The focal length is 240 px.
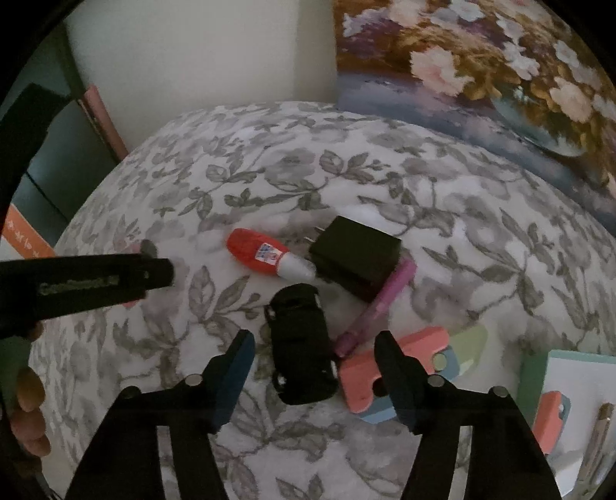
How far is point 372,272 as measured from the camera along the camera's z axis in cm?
13.8

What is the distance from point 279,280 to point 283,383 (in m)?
0.081

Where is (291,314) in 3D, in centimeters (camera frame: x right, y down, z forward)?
(-1.2, 2.5, 13.6)

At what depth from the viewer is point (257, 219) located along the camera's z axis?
0.204 m

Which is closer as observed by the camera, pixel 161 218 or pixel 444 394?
pixel 444 394

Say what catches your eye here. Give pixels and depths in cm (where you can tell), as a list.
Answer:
- purple pen (377,308): 14.0 cm
- black plug adapter (354,258): 14.6 cm
- flower painting (481,77)
- small black toy car (300,357): 11.7 cm
- notepad (569,384)

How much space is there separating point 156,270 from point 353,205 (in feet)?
0.514

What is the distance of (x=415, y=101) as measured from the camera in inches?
9.62

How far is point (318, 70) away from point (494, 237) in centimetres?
40.1

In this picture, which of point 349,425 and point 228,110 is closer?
point 349,425

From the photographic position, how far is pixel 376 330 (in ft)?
0.480

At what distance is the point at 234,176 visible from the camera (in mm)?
254

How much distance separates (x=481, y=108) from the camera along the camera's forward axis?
19.5 cm

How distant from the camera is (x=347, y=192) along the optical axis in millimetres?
211

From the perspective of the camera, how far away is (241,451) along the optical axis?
116mm

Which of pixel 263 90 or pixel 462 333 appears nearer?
pixel 462 333

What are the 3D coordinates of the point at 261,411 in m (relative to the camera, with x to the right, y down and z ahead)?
(-0.032, 0.090, 0.130)

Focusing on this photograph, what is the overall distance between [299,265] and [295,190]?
0.313ft
